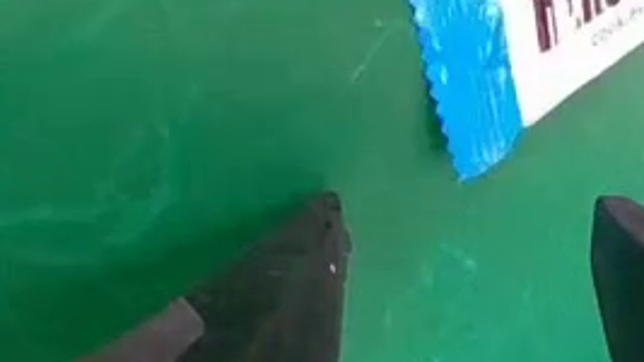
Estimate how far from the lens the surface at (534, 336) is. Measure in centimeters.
Looking through the camera, the surface at (534, 336) is about 14.8 cm away.

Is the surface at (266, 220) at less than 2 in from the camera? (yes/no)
no

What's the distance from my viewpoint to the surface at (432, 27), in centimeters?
Measured from the camera, the surface at (432, 27) is 10.8 cm away.

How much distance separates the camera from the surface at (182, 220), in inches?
The range from the camera to the surface at (182, 220) is 3.7 in.

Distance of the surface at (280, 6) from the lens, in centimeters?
The distance between the lens and the surface at (280, 6) is 9.3 cm.

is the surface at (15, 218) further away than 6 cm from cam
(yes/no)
yes

